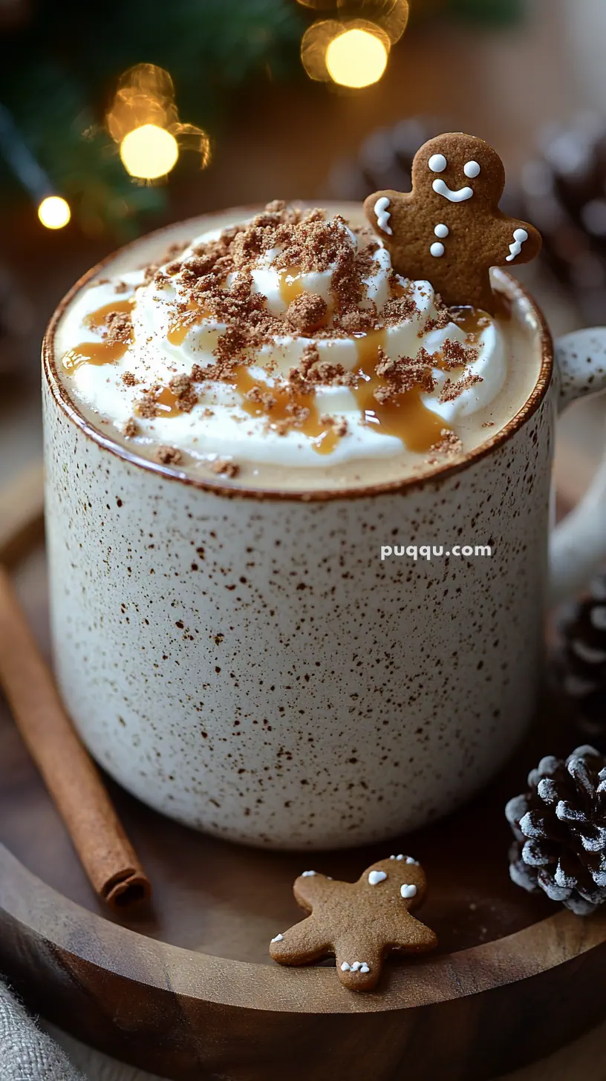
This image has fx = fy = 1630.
How long is the swirled whipped cream at pixel (283, 353) in actual size (mm)?
Answer: 79
how long is the whipped cream at pixel (269, 364)
In mm, please.
Answer: 78
How much does the mug rim at pixel (288, 494) measure along its longest side (mm)?
Answer: 84
